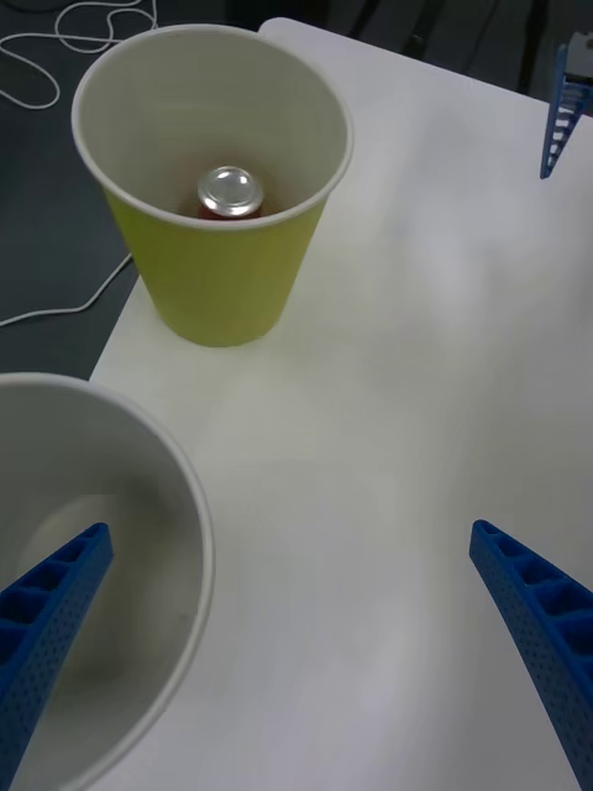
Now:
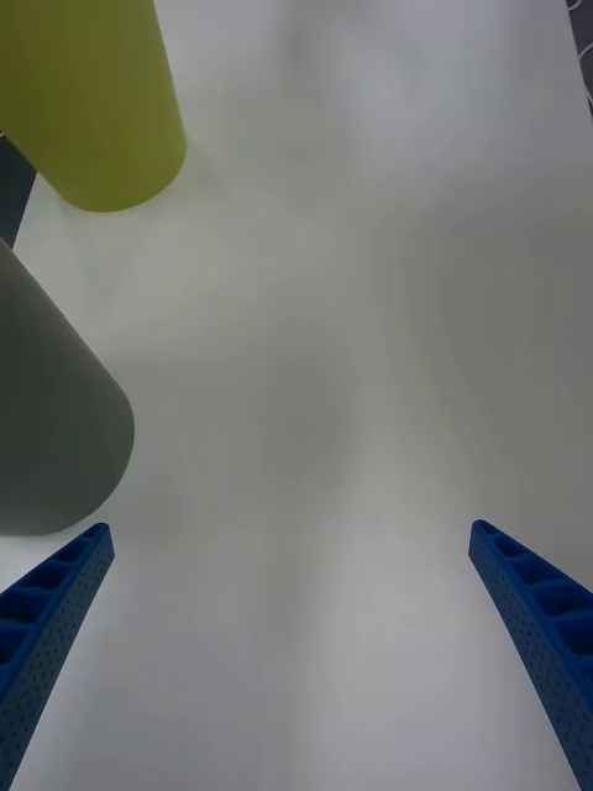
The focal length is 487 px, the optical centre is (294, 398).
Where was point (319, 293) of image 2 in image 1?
[378, 492]
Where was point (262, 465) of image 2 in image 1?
[301, 651]
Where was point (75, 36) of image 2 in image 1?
[261, 264]
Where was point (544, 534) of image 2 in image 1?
[520, 773]
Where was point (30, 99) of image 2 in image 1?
[194, 286]
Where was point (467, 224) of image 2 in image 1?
[510, 460]
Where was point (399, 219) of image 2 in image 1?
[456, 438]
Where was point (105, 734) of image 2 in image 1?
out of view
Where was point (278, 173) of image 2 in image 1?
[362, 357]
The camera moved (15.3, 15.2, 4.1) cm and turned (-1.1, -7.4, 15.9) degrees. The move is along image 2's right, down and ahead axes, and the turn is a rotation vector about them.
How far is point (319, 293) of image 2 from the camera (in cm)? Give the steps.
Match in image 1: (378, 492)
Lens distortion: small
With the camera's turn undone = (378, 492) rotated by (1.1, 7.4, -15.9) degrees = (466, 449)
Parallax in y = 449 - 293 = 156 px
Pixels from centre = 449 - 398 = 51 px
Depth = (focal length · move down - pixels from centre · move ahead) / parallax = (487 · 15.2 - 51 · 4.1) / 156 = (7402.4 - 209.1) / 156 = 7193.3 / 156 = 46.1 cm
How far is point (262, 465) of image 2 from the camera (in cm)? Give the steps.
Match in image 1: (301, 651)
Lens distortion: small
With the camera's turn undone = (301, 651) rotated by (1.1, 7.4, -15.9) degrees = (432, 624)
Parallax in x = 432 - 262 = 170 px
Pixels from centre = 432 - 294 = 138 px
Depth = (focal length · move right - pixels from centre · move ahead) / parallax = (487 · 15.3 - 138 · 4.1) / 170 = (7451.1 - 565.8) / 170 = 6885.3 / 170 = 40.5 cm
